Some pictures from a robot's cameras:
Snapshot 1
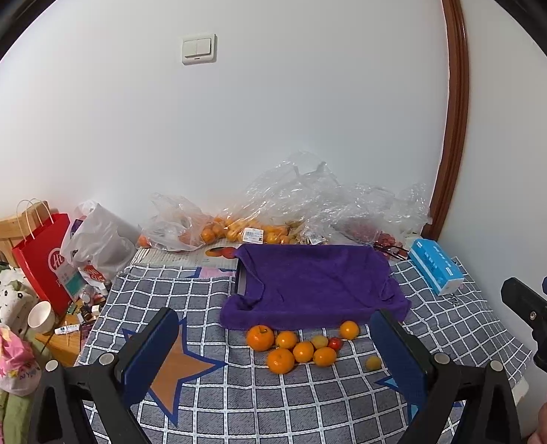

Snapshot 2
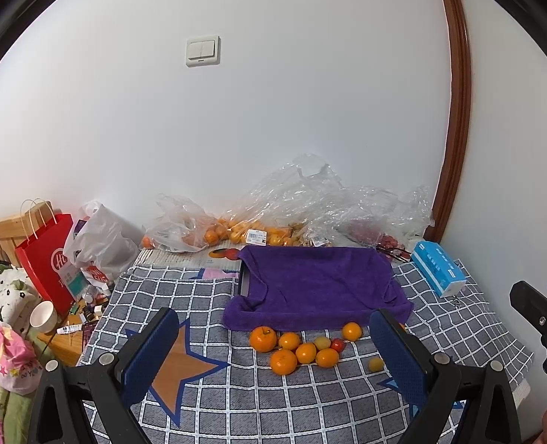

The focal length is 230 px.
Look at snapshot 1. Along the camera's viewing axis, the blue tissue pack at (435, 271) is 43.7 cm out.
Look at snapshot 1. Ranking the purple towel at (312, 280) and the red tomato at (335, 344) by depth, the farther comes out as the purple towel.
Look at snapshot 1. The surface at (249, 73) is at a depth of 49.4 cm.
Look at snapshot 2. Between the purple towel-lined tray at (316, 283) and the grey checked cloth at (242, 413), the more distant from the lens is the purple towel-lined tray.
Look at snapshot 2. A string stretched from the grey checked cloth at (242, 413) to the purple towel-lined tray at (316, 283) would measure 30.6 cm.
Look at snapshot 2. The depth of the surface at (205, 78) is 49.1 cm.
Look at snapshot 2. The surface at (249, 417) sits 21.6 cm from the camera.
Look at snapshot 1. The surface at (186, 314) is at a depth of 37.7 cm.
